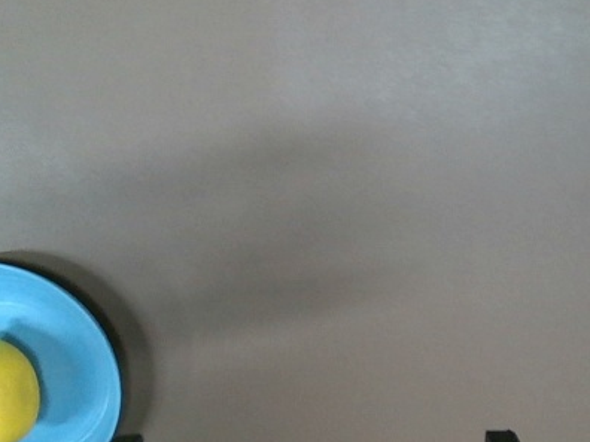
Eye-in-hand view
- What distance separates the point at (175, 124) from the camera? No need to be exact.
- I'd say 44 centimetres.
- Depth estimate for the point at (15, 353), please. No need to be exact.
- 46 centimetres.
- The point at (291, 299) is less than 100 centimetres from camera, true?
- yes
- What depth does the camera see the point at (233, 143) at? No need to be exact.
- Close to 44 centimetres.
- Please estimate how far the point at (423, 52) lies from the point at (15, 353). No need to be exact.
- My estimate is 38 centimetres.
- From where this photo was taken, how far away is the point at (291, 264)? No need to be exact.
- Maybe 45 centimetres.
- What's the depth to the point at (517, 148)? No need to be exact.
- Roughly 41 centimetres from the viewpoint.
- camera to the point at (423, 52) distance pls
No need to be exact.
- The depth is 41 centimetres.
